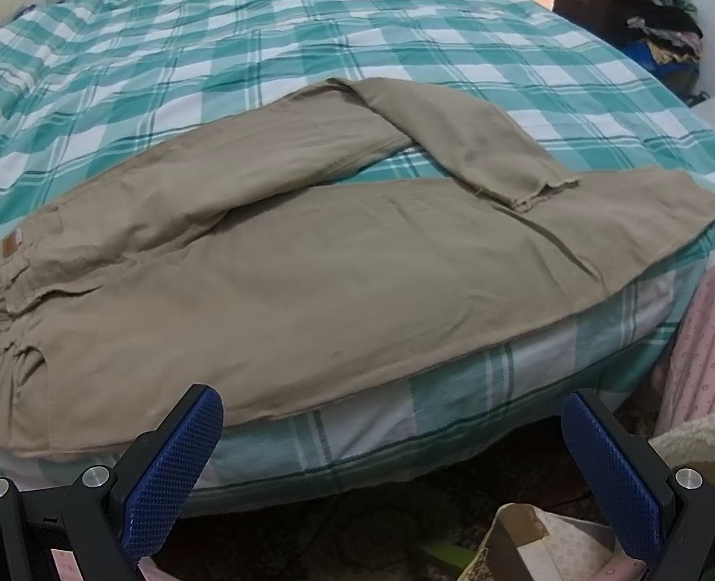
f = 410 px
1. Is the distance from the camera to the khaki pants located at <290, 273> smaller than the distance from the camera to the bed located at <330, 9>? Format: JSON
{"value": true}
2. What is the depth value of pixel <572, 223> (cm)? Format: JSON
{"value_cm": 39.3}
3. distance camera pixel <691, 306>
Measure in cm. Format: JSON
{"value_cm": 36.8}
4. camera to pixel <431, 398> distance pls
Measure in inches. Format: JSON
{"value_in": 13.0}
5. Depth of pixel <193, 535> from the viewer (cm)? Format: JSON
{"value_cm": 61.7}
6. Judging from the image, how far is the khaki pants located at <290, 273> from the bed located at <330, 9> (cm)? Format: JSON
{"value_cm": 81.6}
